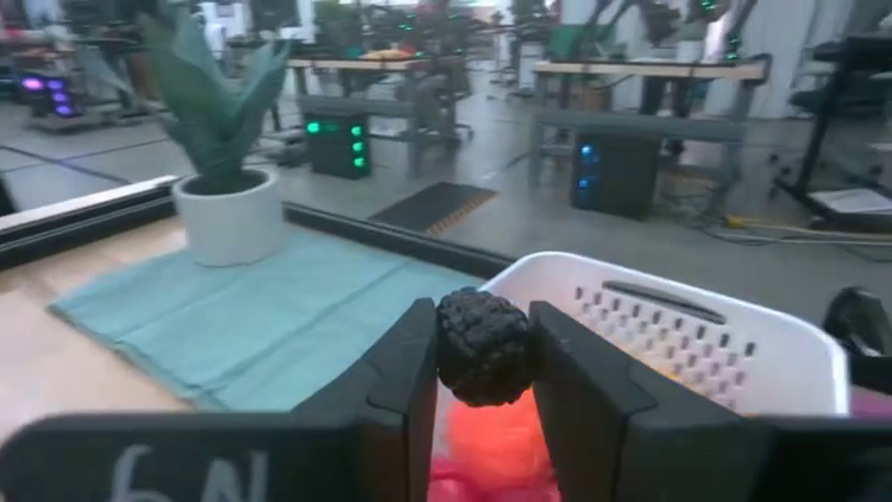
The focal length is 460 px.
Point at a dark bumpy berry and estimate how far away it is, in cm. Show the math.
Pixel: (485, 346)
Edges: (487, 292), (487, 405)
Size in the image = 405 - 292 = 113 px
Actual size ≈ 2.6 cm
Depth = focal length * actual size / size in the image = 460 * 2.6 / 113 = 10.6 cm
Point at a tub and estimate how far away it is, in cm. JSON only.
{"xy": [669, 328], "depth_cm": 24.9}
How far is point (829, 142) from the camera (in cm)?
325.6
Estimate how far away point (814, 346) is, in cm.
20.2
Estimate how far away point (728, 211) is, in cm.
268.0
